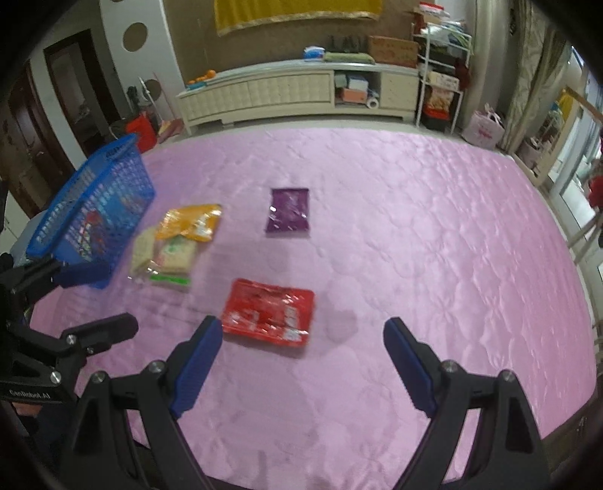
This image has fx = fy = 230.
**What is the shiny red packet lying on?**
The pink quilted surface

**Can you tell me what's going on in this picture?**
Black robot grippers reach over a pink quilted surface holding a few colourful packets and a blue plastic basket, with a cream cabinet and a shelf rack behind.

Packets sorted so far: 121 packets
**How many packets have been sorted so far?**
So far, 121 packets have been sorted.

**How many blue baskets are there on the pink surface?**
There is one blue basket.

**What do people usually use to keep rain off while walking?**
An umbrella

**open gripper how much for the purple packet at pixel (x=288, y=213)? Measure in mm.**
54 millimeters

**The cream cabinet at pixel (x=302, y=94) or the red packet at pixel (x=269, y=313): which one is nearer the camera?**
the red packet

